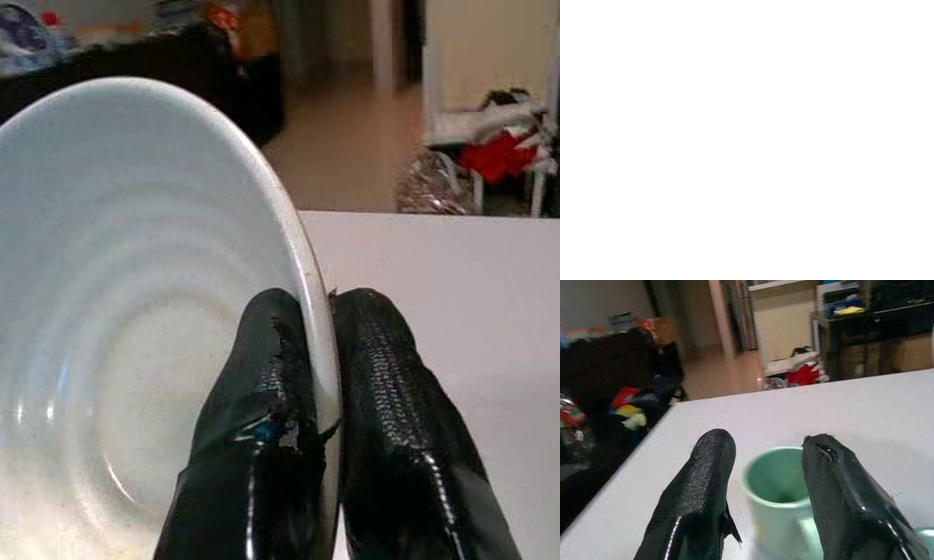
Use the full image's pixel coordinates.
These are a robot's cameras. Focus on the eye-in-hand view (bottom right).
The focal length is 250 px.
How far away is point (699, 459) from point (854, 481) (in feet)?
0.139

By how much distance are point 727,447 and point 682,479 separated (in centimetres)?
2.2

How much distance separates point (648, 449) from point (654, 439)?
38mm

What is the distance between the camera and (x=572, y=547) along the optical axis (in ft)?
0.977

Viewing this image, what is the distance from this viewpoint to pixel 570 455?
99.4cm

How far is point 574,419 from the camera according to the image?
1.266m

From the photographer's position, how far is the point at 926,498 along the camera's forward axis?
0.897 ft

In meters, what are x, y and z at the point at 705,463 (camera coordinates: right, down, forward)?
(-0.012, 0.012, 0.069)

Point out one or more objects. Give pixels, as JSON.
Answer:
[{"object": "mug", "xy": [779, 495]}]

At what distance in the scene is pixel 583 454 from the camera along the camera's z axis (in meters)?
0.982

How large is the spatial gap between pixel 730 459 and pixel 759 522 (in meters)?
0.161

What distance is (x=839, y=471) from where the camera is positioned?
2.69 inches

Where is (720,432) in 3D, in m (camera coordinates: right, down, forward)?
(-0.010, 0.005, 0.090)

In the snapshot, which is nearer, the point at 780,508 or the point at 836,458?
the point at 836,458

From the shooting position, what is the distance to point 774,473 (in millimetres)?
266

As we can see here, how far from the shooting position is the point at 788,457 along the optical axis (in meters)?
0.260

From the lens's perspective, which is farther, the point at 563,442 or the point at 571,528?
the point at 563,442
